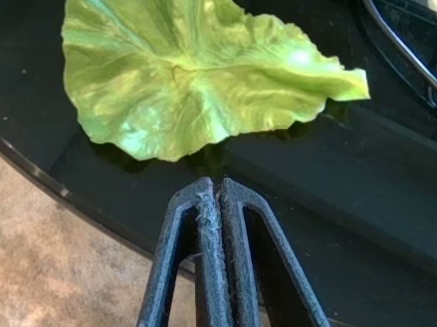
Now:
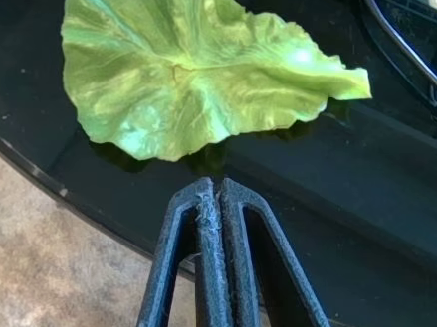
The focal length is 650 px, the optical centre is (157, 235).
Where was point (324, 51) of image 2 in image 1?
[322, 52]
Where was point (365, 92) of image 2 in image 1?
[364, 93]
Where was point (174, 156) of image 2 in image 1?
[174, 157]
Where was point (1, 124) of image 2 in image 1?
[2, 125]
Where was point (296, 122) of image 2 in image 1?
[294, 123]
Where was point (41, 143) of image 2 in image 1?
[42, 144]
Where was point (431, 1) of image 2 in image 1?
[429, 3]
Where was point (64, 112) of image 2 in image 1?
[64, 113]
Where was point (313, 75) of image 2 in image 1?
[311, 75]
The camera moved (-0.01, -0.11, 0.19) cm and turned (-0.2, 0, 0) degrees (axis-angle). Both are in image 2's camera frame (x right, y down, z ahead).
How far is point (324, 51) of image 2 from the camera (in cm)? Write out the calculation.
Same point in image 1: (322, 52)
Lens distortion: small
With the camera's turn undone = (322, 52) rotated by (0.2, 0, 0) degrees = (322, 50)
Disparity in x = 322 - 324 = -2 px, too small to triangulate
Depth by eye ≈ 35.4 cm
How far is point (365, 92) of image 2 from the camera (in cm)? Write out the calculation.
Same point in image 1: (364, 93)
Lens distortion: small
With the camera's turn undone = (364, 93) rotated by (0.2, 0, 0) degrees = (364, 91)
Disparity in x = 364 - 365 = -1 px, too small to triangulate
Depth by eye ≈ 32.5 cm
